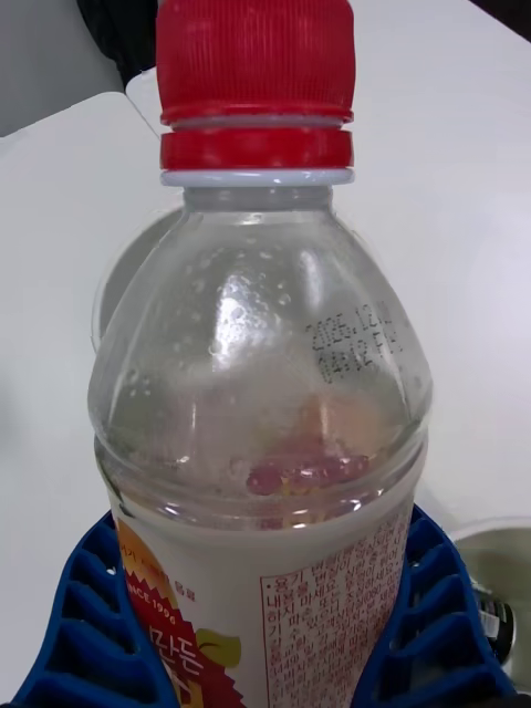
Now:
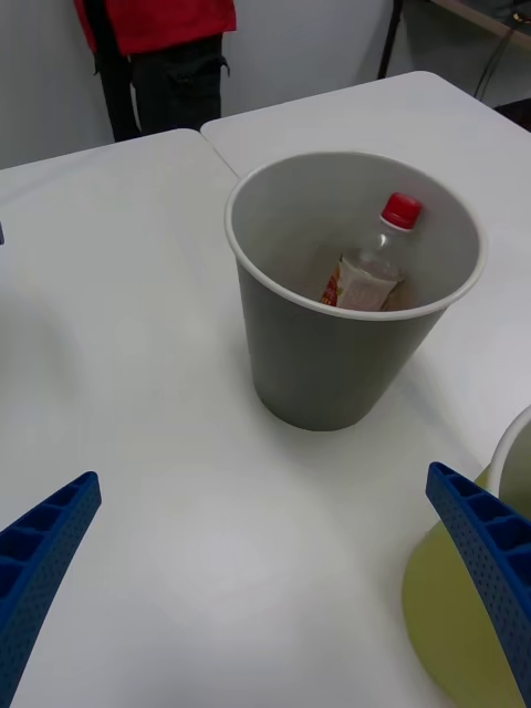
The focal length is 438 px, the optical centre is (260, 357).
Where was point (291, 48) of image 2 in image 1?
out of view
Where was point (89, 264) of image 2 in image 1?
[17, 295]
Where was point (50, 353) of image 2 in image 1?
out of view
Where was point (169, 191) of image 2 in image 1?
[96, 186]
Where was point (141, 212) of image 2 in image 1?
[66, 219]
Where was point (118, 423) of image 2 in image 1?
[63, 479]
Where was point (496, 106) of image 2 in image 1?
out of view
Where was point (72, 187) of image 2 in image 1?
out of view
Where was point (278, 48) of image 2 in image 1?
out of view
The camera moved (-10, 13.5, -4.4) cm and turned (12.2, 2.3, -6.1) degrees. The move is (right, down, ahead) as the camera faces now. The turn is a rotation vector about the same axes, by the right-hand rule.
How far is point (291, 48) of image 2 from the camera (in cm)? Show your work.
In image 1: out of view, so can't triangulate
Depth: about 171.2 cm
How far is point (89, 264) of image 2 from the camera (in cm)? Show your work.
In image 1: (17, 295)
Lens distortion: small
Without the rotation = (17, 295) rotated by (-12.2, -2.3, 6.1) degrees = (0, 362)
Disparity in y = 362 - 264 = 98 px
Pixels from centre = 362 - 357 = 5 px
Depth = (focal length * move down - pixels from centre * move ahead) / disparity = (438 * 13.5 - 5 * (-4.4)) / 98 = (5913 - (-22)) / 98 = 5935 / 98 = 60.6 cm
